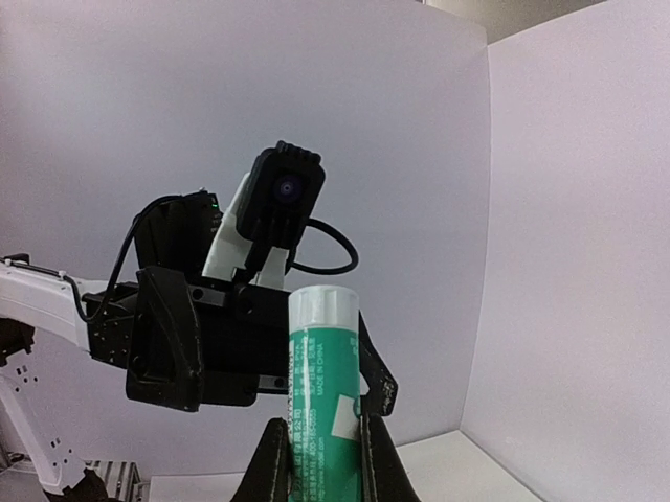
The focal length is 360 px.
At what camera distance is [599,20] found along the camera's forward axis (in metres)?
0.398

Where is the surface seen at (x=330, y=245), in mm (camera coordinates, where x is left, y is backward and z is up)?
(-4, -620, 11)

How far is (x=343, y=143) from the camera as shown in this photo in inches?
23.59

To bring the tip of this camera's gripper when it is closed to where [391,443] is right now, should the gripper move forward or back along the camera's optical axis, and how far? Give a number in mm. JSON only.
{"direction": "back", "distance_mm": 17}

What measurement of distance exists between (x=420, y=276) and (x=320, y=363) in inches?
24.62

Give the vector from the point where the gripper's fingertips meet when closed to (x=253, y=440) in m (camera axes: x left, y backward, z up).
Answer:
(0.144, -0.533, -0.317)

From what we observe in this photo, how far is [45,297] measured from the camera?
0.872ft

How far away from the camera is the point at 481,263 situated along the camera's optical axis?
28.86 inches

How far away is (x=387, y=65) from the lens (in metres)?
0.599

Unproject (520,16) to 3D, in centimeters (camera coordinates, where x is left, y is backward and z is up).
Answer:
(-66.3, -93.0, 80.9)

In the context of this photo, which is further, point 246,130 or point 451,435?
point 451,435

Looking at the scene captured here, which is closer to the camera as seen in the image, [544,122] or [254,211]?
[254,211]

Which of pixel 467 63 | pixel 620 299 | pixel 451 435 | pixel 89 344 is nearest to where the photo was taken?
pixel 89 344

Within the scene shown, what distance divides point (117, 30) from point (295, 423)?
2.104 feet

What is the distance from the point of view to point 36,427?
305 millimetres

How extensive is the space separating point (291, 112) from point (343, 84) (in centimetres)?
10.9

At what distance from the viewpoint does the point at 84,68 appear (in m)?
0.440

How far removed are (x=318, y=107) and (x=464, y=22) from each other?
1.331ft

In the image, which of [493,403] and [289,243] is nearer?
[289,243]

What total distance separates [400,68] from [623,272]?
52.6 cm

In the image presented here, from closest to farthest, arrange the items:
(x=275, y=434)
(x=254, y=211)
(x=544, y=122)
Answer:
(x=275, y=434) < (x=254, y=211) < (x=544, y=122)

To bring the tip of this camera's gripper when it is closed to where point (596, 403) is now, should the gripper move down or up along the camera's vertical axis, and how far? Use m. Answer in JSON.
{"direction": "down", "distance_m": 0.202}

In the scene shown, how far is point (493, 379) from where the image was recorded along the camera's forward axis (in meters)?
0.697

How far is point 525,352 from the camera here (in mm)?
619

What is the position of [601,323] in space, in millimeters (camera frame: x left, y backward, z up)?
(-443, -459, -117)

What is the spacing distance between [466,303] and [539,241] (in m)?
0.218

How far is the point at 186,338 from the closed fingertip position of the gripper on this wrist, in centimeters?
6.1
